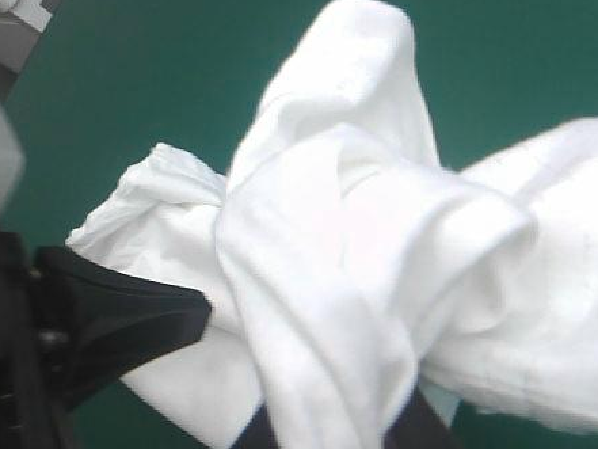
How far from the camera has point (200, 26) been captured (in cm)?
58.9

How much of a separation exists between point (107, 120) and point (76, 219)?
9.8 cm

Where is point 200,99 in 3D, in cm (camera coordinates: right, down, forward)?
(-8.0, -10.1, 54.6)

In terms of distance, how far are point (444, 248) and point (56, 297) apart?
176 mm

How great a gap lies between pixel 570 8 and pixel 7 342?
0.345 meters

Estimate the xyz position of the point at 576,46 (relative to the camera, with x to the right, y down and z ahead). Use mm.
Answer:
(159, -101, 377)

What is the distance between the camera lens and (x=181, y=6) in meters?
0.620

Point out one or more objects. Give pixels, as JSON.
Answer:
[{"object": "T-shirt", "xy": [347, 240]}]

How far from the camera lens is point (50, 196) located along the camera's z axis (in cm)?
60.2

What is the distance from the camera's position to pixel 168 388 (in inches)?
13.31

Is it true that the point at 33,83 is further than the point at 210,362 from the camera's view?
Yes

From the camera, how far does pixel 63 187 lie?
0.598 metres

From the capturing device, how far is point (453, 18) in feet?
1.432

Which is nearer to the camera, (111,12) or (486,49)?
(486,49)

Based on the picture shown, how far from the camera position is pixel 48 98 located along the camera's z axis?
26.65 inches

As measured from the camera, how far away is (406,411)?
93 millimetres

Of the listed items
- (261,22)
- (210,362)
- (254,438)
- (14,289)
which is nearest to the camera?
(254,438)

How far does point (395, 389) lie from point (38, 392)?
159 millimetres
